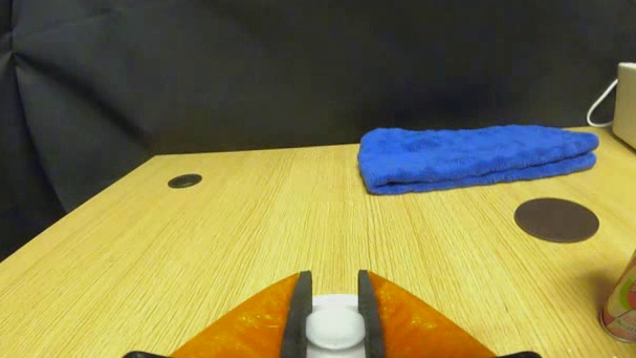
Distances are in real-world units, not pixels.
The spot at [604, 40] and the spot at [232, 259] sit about 71.7 centimetres from each other.
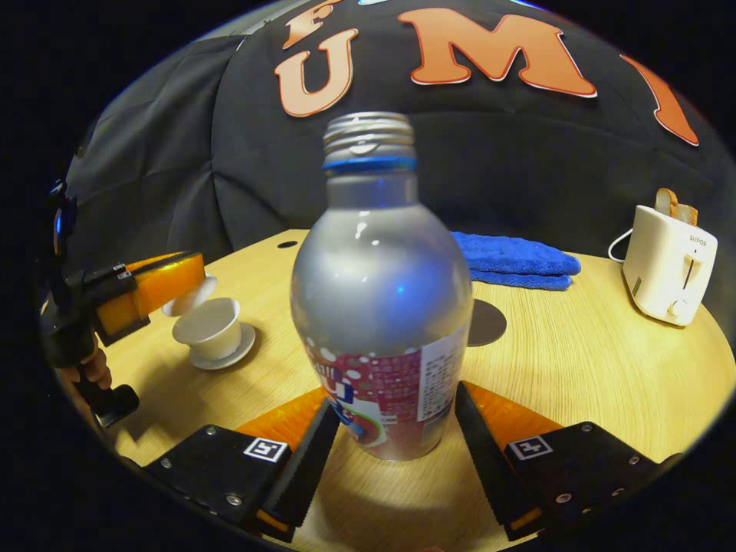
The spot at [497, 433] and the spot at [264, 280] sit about 52.5 centimetres from each other.
